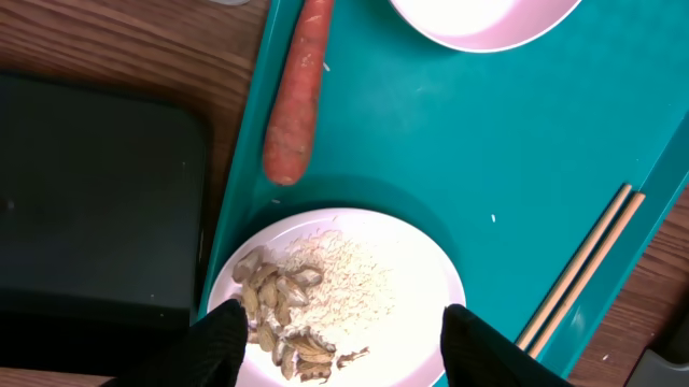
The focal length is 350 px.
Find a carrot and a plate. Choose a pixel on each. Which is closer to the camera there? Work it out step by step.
Carrot: at (291, 133), depth ≈ 20.1 cm
Plate: at (403, 363), depth ≈ 28.2 cm
Comparison: 20.1 < 28.2
Closer: carrot
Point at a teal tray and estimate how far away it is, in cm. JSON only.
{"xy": [465, 138], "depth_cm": 23.7}
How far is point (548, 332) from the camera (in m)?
0.287
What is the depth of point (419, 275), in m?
0.258
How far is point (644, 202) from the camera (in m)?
0.257
